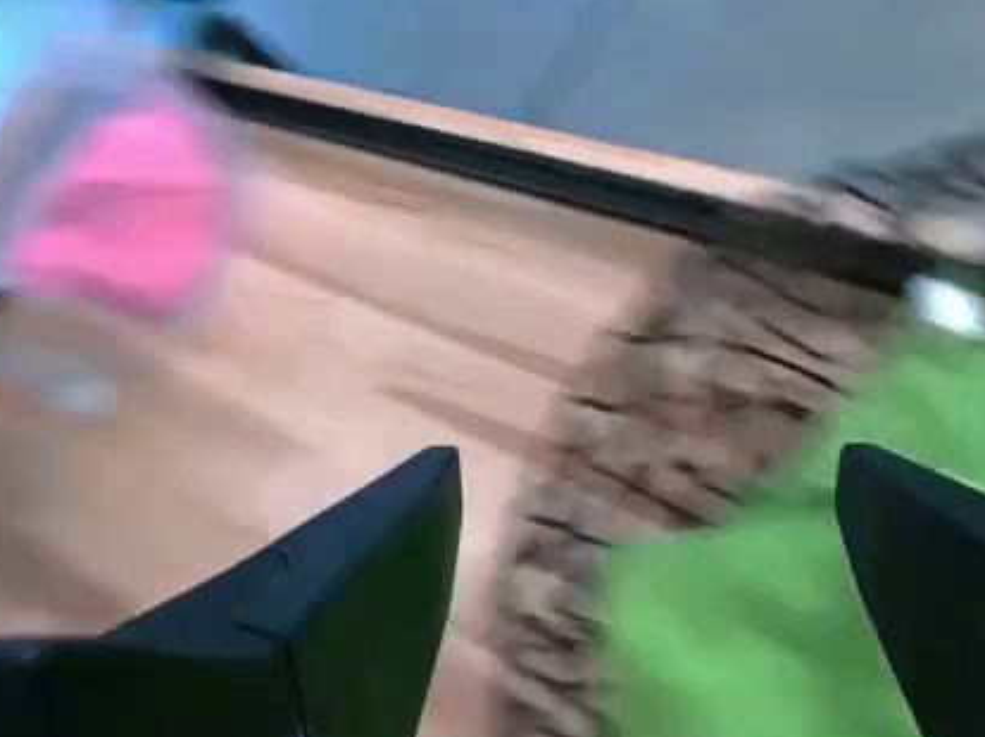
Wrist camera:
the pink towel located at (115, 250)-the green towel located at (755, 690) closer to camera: The green towel.
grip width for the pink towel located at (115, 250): 0.119 metres.
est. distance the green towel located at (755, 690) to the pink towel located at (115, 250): 0.466 metres.
